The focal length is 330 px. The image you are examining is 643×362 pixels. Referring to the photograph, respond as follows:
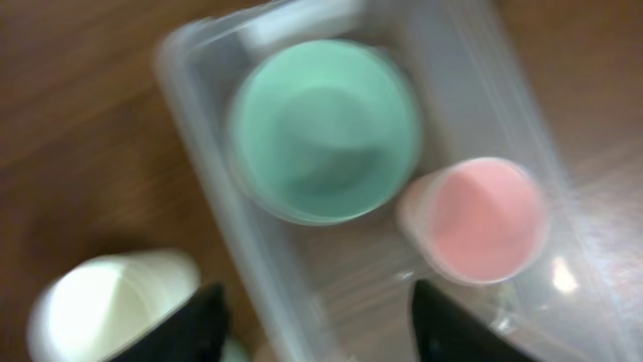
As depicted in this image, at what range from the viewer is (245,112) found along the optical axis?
0.723 feet

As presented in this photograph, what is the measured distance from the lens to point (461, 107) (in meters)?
0.286

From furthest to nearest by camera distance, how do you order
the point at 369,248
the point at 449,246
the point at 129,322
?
the point at 369,248 > the point at 129,322 > the point at 449,246

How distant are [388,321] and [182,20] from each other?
32.5cm

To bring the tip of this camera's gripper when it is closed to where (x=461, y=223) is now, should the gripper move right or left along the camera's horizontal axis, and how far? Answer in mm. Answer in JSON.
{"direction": "right", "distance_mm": 84}

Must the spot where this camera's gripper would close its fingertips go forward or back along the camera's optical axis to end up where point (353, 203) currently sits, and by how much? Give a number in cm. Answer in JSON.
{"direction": "forward", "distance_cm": 13.7}

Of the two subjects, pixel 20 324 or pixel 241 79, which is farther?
pixel 20 324

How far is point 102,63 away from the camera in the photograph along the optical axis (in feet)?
0.959

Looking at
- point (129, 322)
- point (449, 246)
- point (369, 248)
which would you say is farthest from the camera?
point (369, 248)

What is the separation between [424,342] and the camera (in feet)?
0.276

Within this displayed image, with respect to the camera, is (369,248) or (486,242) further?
(369,248)

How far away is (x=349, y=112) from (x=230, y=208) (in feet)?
0.435

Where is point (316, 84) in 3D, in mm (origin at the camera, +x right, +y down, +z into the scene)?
(-5, -76, 256)

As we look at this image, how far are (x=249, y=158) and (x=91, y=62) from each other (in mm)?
195

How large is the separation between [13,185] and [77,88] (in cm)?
10.5

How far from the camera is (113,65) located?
11.50 inches

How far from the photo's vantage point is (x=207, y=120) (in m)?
0.223

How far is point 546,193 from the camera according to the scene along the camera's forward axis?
11.21 inches

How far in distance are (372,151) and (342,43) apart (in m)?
0.085

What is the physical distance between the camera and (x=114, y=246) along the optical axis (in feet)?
0.951

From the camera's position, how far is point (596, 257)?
284 millimetres

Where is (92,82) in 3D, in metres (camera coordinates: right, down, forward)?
(-0.209, -0.089, 0.292)

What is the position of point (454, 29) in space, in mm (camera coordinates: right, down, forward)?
(116, -135, 287)

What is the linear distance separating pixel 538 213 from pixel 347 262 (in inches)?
5.95

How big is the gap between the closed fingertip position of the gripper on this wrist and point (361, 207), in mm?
129

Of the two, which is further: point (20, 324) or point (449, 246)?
point (20, 324)

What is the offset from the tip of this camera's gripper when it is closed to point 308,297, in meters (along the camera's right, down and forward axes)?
(-0.012, 0.068, 0.192)
